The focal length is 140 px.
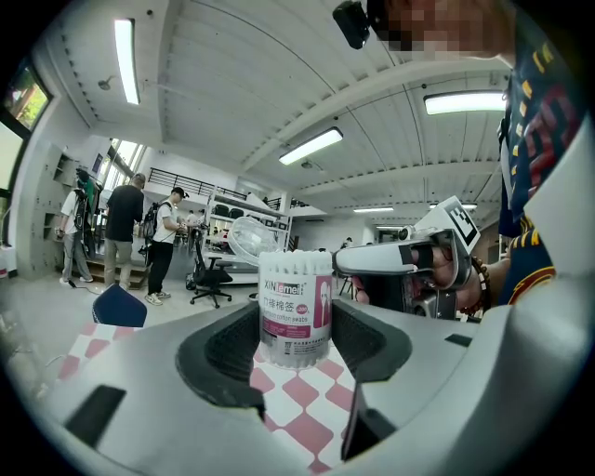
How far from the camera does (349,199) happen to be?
178.76 inches

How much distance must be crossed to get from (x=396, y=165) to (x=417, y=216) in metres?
3.602

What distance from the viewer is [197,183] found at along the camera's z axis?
6713mm

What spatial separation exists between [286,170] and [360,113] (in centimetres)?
223.1

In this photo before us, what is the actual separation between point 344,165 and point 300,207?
142.41 inches

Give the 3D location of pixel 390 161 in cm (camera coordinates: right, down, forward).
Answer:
(180.1, -140.3, 218.1)

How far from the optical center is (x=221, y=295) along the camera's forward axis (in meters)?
2.172

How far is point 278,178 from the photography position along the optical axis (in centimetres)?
389.9

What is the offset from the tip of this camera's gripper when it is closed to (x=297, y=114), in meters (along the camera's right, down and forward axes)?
(0.021, -1.766, 1.522)

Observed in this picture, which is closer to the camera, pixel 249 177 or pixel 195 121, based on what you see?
pixel 195 121

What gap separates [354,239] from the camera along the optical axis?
5800 millimetres

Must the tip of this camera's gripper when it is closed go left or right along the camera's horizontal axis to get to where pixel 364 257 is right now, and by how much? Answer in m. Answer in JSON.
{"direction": "right", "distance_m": 0.050}

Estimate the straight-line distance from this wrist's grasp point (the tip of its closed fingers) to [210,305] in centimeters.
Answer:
243.5

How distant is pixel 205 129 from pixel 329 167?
2.628m

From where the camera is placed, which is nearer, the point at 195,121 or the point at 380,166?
the point at 195,121

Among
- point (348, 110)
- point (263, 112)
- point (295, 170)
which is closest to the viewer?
point (348, 110)

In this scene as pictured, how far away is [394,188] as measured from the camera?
10.156 ft

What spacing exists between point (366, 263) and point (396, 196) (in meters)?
4.611

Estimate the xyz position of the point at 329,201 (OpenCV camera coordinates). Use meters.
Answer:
(1.256, -1.267, 5.083)

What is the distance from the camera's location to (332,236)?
6190 millimetres

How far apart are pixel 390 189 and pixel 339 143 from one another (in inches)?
82.81

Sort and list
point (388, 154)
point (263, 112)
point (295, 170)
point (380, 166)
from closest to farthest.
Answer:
point (263, 112) → point (388, 154) → point (380, 166) → point (295, 170)

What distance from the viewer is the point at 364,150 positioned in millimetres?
2103

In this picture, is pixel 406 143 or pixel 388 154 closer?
pixel 406 143

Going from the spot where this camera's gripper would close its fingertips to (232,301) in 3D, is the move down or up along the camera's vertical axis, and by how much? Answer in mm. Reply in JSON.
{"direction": "down", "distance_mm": 1108}

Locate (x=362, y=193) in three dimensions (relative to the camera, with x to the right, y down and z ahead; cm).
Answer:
(200.0, -125.0, 392.1)

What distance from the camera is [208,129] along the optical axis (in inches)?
76.46
